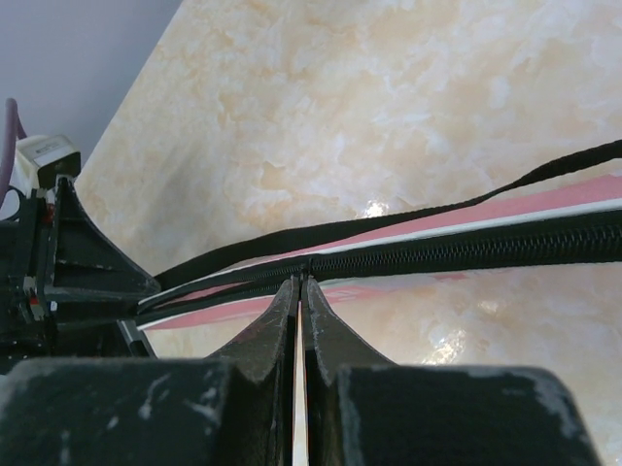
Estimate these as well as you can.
Q1. What's the depth to the surface at 376,314?
A1. Approximately 12.0 inches

Q2. Give me the range from the camera to the surface at 29,291.
A2. Approximately 10.5 inches

Q3. Checking: how far is the surface at 599,315 from the surface at 348,124?
A3. Approximately 9.4 inches

